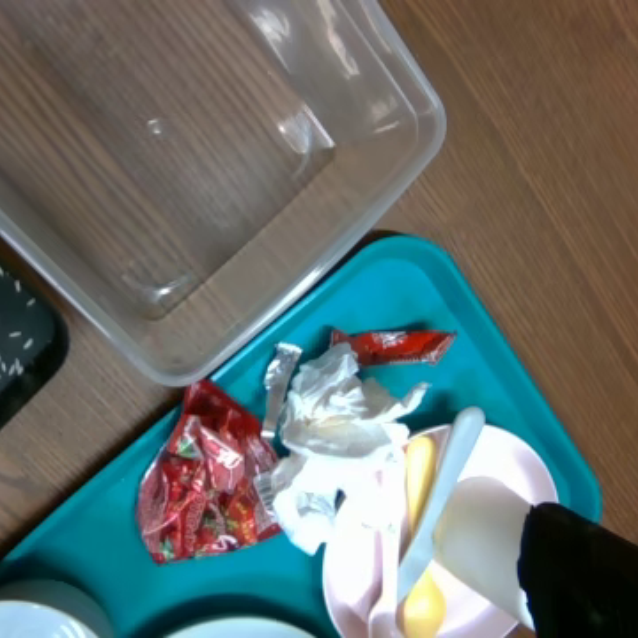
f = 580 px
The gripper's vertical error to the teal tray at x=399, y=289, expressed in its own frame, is 7.6 cm down.
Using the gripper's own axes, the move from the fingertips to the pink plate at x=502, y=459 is 17.9 cm to the right, 19.4 cm down and 25.1 cm forward.
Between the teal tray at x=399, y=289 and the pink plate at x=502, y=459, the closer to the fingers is the teal tray.
